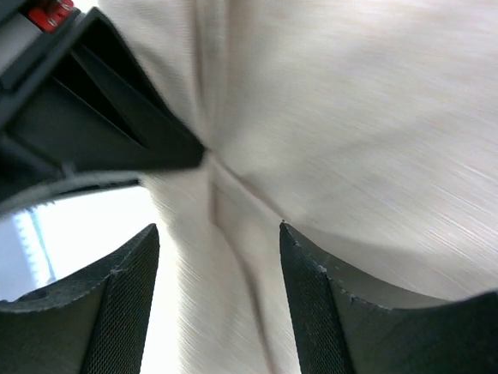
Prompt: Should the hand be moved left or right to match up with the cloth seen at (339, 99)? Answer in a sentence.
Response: From the hand's current position, the cloth seen at (339, 99) is to the right.

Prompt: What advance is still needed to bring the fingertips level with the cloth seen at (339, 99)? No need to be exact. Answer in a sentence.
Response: Measured along the approach axis, the fingertips are short of the cloth seen at (339, 99) by 25 mm.

